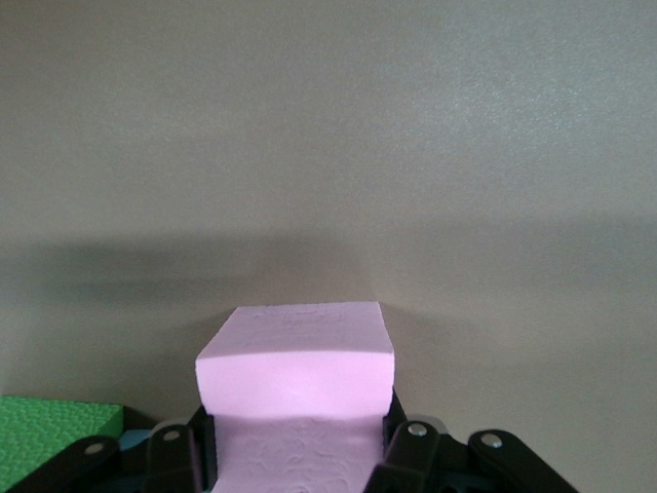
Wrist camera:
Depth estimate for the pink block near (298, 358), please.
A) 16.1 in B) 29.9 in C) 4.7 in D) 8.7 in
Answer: C)
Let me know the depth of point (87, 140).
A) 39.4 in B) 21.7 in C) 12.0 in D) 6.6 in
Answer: D)
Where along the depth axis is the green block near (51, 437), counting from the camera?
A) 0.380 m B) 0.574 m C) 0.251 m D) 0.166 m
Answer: D)
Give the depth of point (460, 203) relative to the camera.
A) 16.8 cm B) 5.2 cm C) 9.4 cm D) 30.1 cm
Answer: A)
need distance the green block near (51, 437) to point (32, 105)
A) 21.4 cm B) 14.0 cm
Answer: B)
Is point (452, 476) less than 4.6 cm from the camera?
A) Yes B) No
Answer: B)
